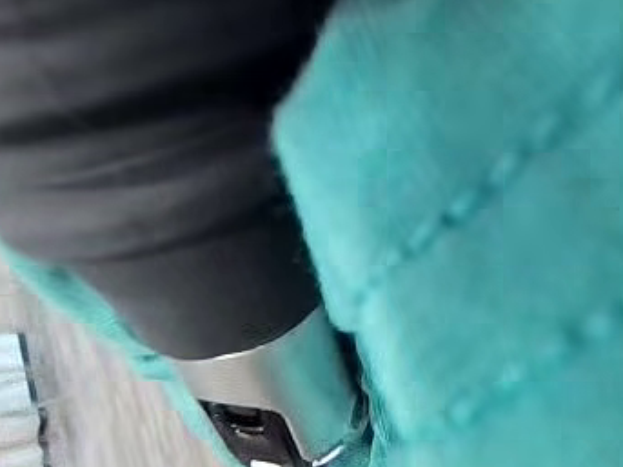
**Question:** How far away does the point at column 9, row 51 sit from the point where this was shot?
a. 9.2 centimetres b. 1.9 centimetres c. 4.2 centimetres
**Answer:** c. 4.2 centimetres

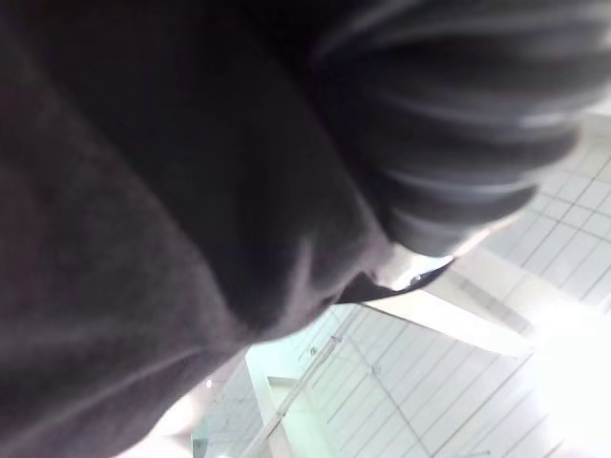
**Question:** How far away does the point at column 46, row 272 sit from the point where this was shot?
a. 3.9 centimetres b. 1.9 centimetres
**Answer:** a. 3.9 centimetres

